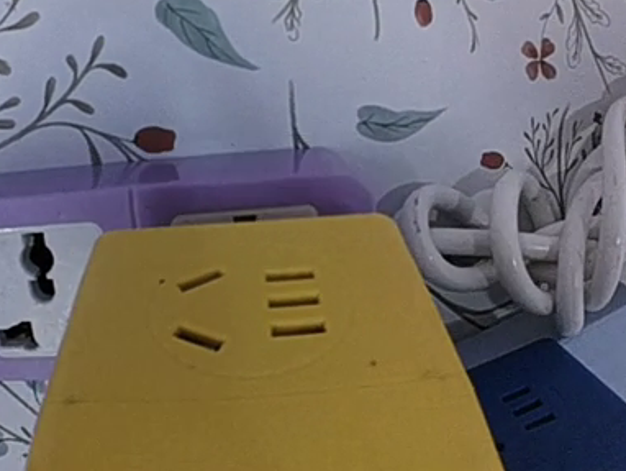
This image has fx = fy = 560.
Operator: When you look at this photo, can you tell me which of the two, the point at (169, 220) or the point at (561, 59), is positioned farther away from the camera that took it?
Robot: point at (561, 59)
Operator: What is the Euclidean distance between the point at (264, 164) and the point at (169, 220)? (Unit: millimeters) Leave out the unit.
Robot: 29
Operator: distance camera the point at (508, 240)
(Unit: millimeters) Leave out the unit.
Robot: 141
Operator: What's the depth of the point at (10, 166) in this frame? (Unit: millimeters) Leave out the unit.
Robot: 141
Operator: Along the viewing direction, how far away is the point at (264, 164)? (Unit: millimeters) Leave out the unit.
Robot: 137
Operator: What is the true 3D distance from the point at (561, 59) to the point at (379, 118)? (Unit: millimeters) Leave out the unit.
Robot: 66
Operator: What's the camera's distance to the point at (379, 118)? (Unit: millimeters) Leave out the unit.
Robot: 157
Operator: How far from the camera would you say the point at (279, 96) is? (Unit: millimeters) Leave out the unit.
Robot: 150
